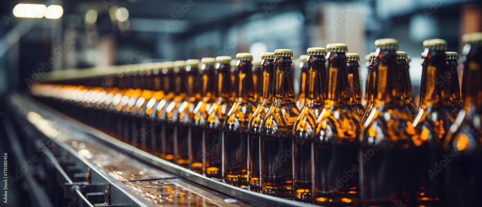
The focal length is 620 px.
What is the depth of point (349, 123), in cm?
88.5
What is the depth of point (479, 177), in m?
0.73
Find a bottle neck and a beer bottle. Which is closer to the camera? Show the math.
Bottle neck: at (387, 80), depth ≈ 84.0 cm
Beer bottle: at (308, 124), depth ≈ 92.5 cm
Compare the depths: 84.0 < 92.5
Closer to the camera: bottle neck
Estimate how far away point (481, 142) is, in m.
0.73
